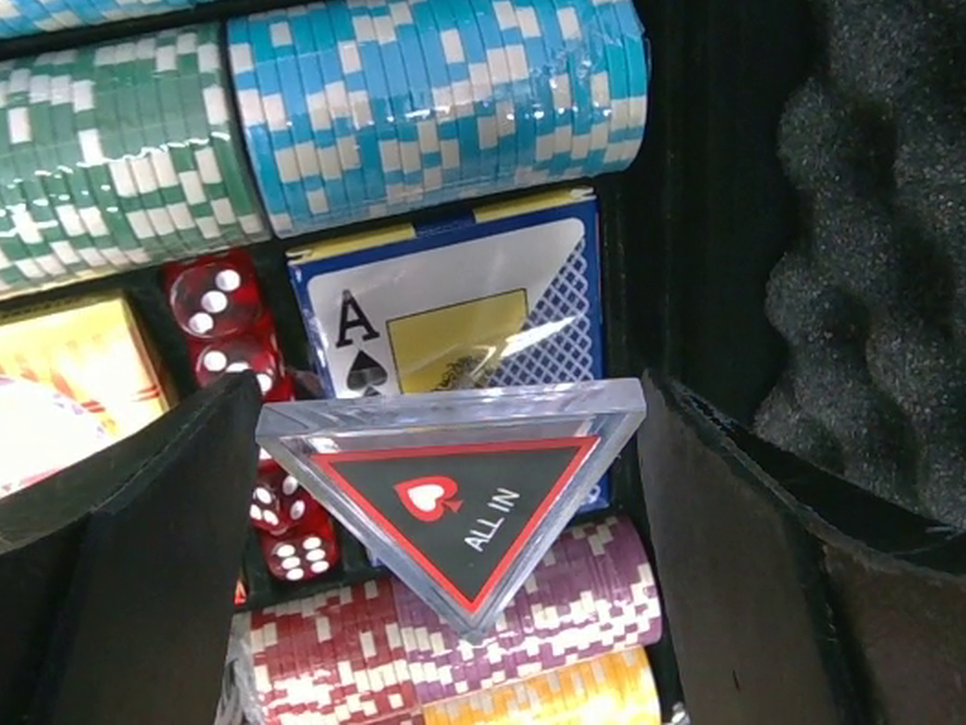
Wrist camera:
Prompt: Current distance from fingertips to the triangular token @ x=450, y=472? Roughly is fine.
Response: around 2cm

